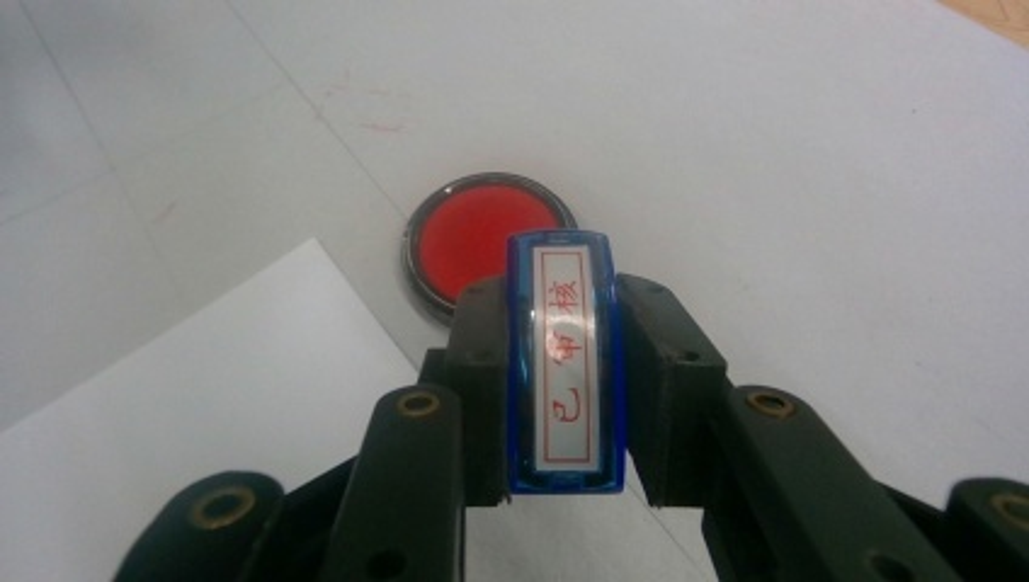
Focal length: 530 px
the white label est. width = 0.01m
the white label z distance from camera = 0.09m
the white label max extent = 0.04m
